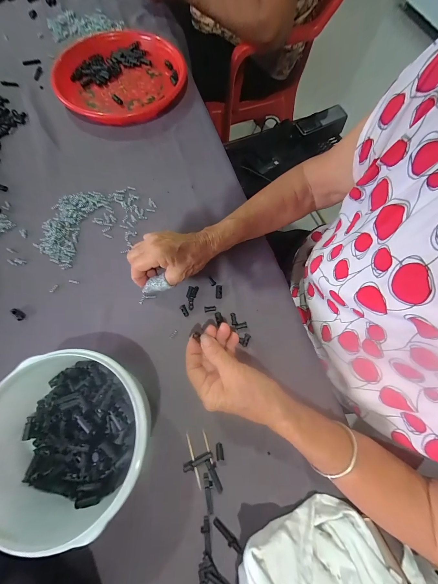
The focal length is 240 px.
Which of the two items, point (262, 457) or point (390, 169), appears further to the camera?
point (262, 457)

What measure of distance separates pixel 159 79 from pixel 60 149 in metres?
0.245

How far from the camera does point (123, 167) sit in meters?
0.402

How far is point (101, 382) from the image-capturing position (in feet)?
0.837

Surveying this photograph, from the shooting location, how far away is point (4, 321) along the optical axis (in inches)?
12.95

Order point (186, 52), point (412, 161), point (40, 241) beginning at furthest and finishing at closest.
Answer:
point (186, 52) → point (40, 241) → point (412, 161)

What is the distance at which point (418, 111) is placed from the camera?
183 mm

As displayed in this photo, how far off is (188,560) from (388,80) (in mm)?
2632

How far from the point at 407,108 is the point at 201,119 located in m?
0.374

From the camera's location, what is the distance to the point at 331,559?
237 mm

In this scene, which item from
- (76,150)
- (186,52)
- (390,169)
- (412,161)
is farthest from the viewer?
(186,52)

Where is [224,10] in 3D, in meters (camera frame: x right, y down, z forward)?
(0.011, -0.589, 0.493)

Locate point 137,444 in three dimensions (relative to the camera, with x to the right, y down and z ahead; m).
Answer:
(-0.075, 0.142, 0.218)

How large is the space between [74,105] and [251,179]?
0.373 metres

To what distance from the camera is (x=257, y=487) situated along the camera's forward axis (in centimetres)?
27.1

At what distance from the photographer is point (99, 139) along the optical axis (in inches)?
16.95

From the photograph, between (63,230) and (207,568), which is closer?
(207,568)

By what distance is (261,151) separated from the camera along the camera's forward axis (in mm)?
616

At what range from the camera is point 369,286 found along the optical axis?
8.82 inches

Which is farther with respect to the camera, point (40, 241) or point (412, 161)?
point (40, 241)

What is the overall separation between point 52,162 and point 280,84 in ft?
2.249

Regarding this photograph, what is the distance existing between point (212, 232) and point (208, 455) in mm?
278

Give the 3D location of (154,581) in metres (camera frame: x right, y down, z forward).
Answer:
(-0.067, 0.303, 0.247)
